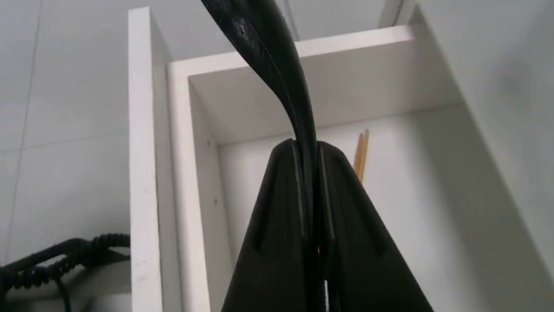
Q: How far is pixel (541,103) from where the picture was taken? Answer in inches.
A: It's 6.3 inches away.
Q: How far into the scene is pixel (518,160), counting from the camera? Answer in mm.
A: Roughly 181 millimeters.
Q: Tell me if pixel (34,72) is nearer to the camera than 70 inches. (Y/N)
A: Y.
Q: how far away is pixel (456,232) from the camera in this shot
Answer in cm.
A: I'd estimate 37.9 centimeters.
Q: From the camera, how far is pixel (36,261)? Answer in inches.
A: It's roughly 21.3 inches from the lens.
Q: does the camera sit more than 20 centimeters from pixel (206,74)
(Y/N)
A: Y.
